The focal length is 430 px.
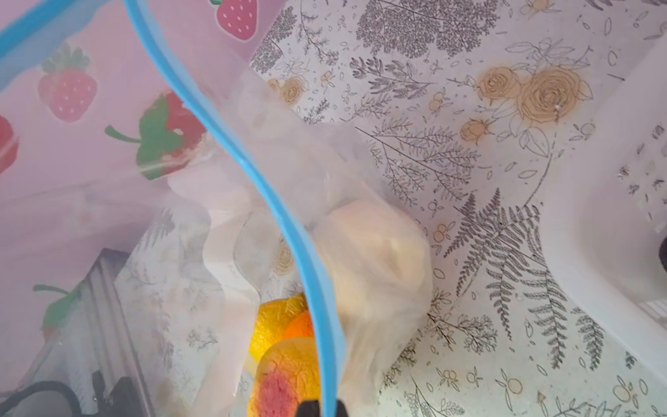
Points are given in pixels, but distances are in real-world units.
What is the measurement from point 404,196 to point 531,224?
0.102 meters

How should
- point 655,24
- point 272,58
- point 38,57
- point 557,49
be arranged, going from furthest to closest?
1. point 272,58
2. point 557,49
3. point 655,24
4. point 38,57

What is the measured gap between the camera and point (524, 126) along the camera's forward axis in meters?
0.316

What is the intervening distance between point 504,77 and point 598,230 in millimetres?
176

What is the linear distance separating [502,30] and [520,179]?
0.409ft

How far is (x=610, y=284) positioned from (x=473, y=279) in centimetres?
13.5

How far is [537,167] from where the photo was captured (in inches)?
11.91

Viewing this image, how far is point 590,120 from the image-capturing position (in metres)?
0.290

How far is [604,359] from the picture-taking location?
0.253 m

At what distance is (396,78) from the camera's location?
0.402 metres

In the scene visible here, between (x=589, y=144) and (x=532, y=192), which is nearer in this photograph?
(x=589, y=144)

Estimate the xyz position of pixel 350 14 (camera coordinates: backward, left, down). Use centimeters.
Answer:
(-46.9, -1.9, -20.6)

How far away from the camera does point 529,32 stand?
0.333 metres

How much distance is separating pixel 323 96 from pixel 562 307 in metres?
0.295

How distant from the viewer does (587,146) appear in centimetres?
19.1

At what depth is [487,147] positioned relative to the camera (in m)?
0.329

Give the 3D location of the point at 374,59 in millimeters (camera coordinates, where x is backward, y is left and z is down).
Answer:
(-426, -41, -143)

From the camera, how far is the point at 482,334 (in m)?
0.297

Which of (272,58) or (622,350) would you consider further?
(272,58)

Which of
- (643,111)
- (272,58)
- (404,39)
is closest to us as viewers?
(643,111)

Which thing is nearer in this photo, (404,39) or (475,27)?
(475,27)

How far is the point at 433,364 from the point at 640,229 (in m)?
0.156

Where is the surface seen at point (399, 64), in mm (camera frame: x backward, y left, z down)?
(-404, -63, -131)
